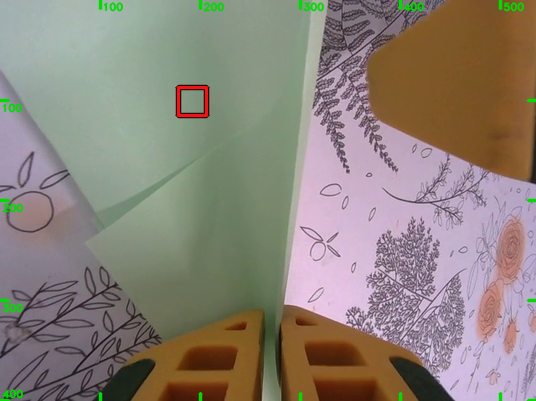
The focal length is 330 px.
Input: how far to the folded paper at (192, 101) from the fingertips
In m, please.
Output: ~0.06 m
